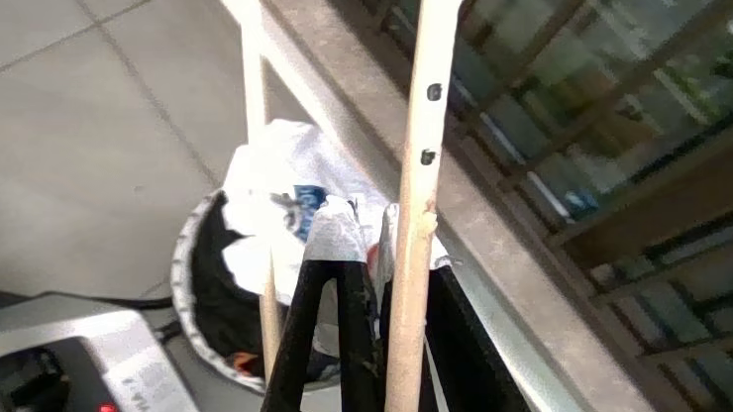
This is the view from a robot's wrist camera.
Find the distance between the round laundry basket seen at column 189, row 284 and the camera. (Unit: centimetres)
about 98.8 centimetres
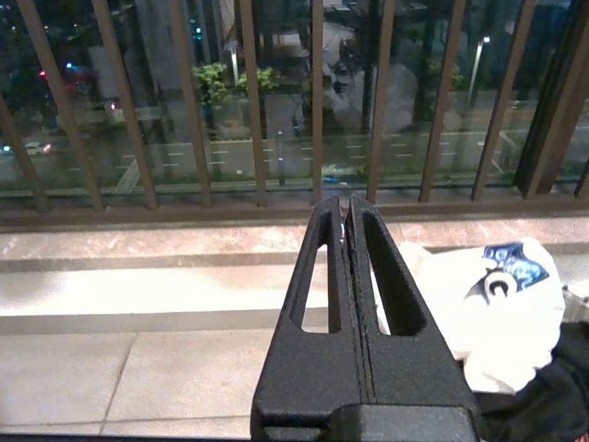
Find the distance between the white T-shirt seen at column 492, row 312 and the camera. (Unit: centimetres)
about 59.1 centimetres
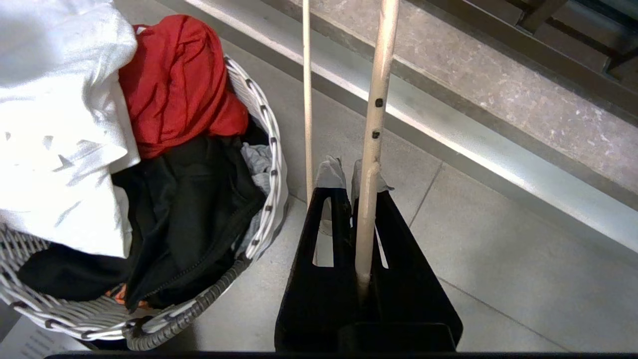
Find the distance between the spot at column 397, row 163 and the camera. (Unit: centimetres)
about 69.9 centimetres
